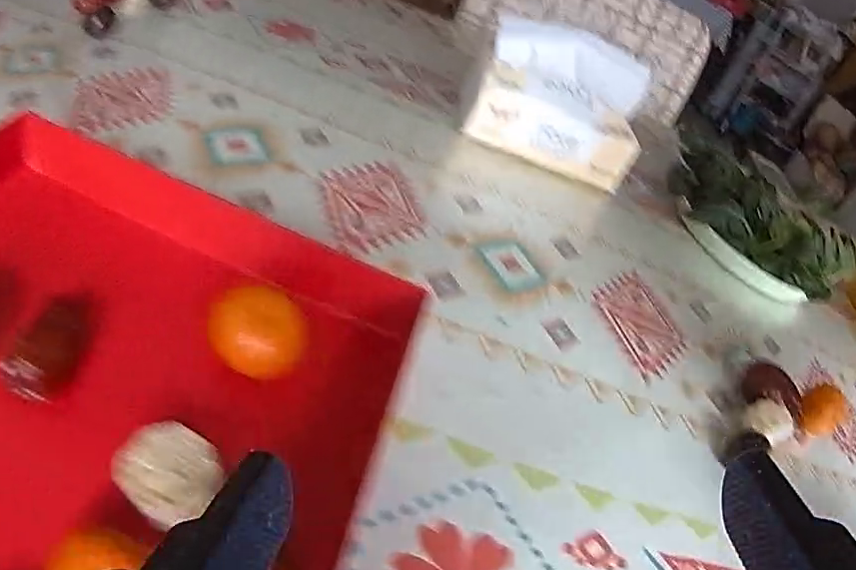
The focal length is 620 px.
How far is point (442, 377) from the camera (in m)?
0.282
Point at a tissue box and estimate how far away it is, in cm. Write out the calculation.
Position in the image: (523, 113)
Edges: (540, 165), (570, 92)
Size in the image = √((570 − 540)² + (165 − 92)²) = 79 px
True size ≈ 6.3 cm
Distance from the camera = focal length × true size ÷ size in the image = 620 × 6.3 ÷ 79 = 49.4 cm
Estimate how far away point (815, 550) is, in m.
0.078
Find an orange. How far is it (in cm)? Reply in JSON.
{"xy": [258, 329], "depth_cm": 21.7}
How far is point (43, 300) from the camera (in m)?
0.203
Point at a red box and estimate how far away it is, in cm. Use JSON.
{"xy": [41, 213], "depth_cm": 23.0}
